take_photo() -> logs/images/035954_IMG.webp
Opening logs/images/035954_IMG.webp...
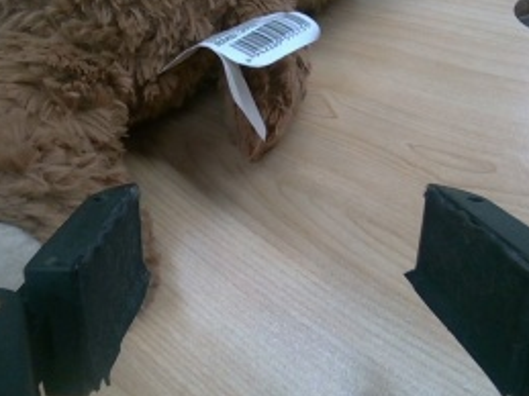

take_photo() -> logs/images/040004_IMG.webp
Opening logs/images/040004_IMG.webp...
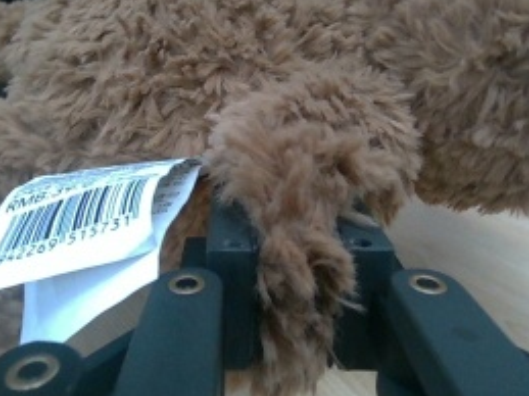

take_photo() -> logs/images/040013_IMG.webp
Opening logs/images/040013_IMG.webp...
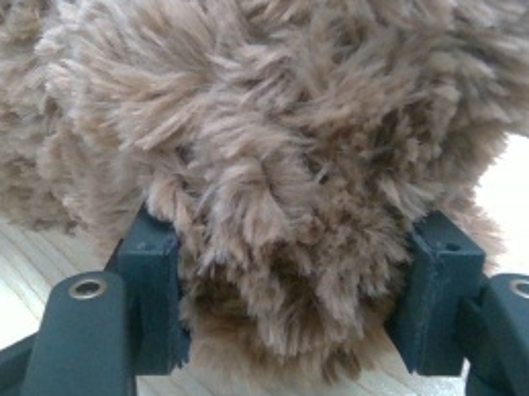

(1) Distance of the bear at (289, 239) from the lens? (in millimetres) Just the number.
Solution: 78
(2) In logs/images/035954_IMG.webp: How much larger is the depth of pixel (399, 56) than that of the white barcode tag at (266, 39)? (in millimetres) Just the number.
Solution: 102
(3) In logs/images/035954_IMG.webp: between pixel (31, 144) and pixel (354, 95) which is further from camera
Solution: pixel (354, 95)
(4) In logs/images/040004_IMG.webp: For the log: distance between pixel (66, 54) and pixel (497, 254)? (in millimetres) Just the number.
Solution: 237
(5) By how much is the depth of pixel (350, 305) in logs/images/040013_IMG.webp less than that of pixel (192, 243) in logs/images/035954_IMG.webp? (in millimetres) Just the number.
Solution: 103
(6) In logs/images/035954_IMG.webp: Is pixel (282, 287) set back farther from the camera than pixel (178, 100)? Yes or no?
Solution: No
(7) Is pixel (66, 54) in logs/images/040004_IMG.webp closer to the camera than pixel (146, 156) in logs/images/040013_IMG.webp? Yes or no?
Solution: No
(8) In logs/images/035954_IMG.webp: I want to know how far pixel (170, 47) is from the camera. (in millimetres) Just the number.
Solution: 183
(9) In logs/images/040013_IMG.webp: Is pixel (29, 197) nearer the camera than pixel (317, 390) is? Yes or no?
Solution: No
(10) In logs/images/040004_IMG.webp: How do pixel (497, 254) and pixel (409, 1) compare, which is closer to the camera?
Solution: pixel (409, 1)
